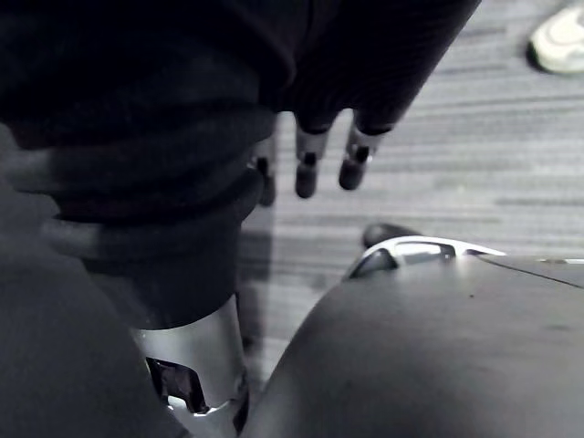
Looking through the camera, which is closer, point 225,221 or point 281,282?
point 225,221

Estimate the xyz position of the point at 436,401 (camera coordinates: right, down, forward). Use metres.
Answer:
(0.037, 0.042, 0.067)

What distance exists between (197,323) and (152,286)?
0.017m

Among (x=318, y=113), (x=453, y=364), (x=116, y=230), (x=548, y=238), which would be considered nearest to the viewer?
(x=116, y=230)

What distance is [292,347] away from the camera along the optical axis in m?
0.116

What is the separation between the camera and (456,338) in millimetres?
89

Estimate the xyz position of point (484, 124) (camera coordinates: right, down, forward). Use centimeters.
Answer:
(35.3, -18.5, 48.3)

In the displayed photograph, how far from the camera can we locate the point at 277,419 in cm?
8.0

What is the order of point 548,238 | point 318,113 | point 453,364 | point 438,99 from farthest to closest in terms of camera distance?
point 438,99 → point 548,238 → point 318,113 → point 453,364

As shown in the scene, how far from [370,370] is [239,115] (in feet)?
0.256

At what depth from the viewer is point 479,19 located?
1.624 ft

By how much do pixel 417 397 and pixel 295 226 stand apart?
1.700 feet

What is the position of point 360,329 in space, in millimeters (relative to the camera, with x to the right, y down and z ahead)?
(29, 39, 106)

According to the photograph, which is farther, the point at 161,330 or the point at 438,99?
the point at 438,99

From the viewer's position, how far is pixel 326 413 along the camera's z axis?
0.235ft

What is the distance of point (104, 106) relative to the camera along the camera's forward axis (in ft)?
0.136

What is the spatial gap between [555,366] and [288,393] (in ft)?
0.241

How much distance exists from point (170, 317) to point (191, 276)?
0.042 ft

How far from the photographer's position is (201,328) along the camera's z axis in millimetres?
73

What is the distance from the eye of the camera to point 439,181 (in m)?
0.501

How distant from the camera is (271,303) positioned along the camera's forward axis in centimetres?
59.5

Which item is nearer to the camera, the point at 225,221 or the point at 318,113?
the point at 225,221

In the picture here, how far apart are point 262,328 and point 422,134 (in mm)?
506
